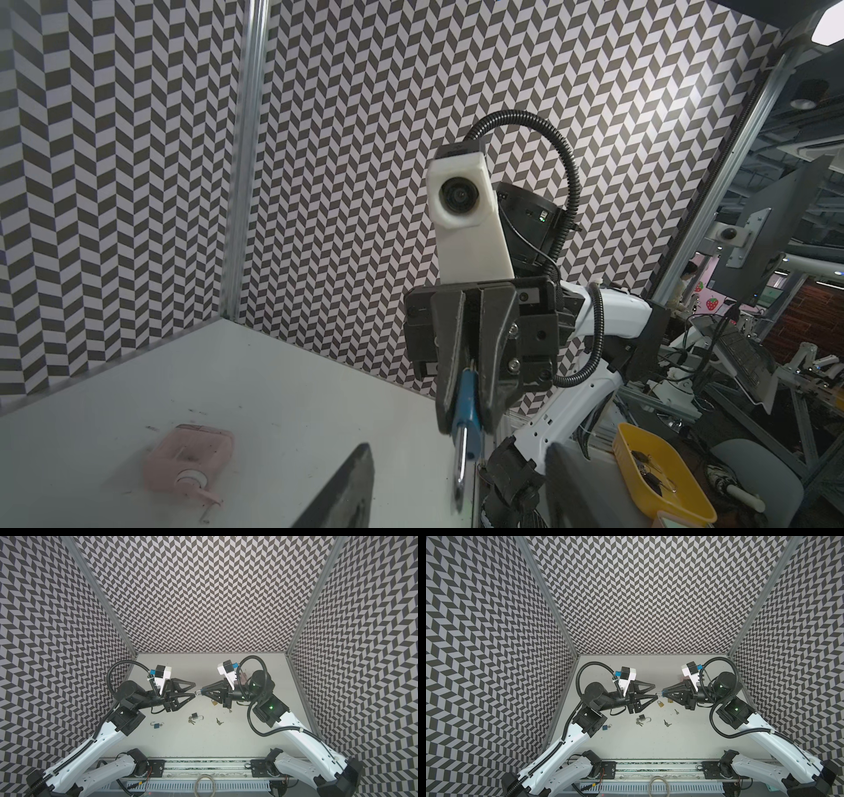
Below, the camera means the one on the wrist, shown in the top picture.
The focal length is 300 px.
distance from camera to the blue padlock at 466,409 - 11.5 cm
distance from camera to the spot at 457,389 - 12.7 cm
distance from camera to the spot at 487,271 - 18.2 cm
